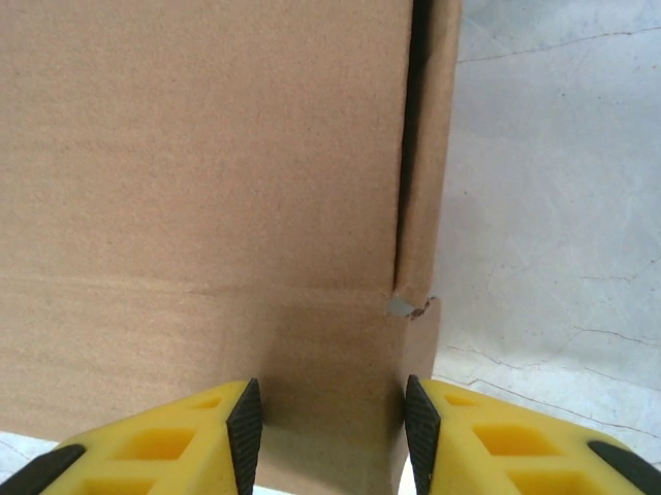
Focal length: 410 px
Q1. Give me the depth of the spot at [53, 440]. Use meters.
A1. Around 0.126 m.

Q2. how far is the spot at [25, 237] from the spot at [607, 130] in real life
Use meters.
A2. ~0.178 m

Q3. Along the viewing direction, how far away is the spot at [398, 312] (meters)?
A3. 0.090 m.

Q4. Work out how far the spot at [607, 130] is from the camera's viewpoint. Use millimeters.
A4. 119 mm or so.

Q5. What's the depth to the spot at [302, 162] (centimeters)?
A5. Depth: 9.5 cm.

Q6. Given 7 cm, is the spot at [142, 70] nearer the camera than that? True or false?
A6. false

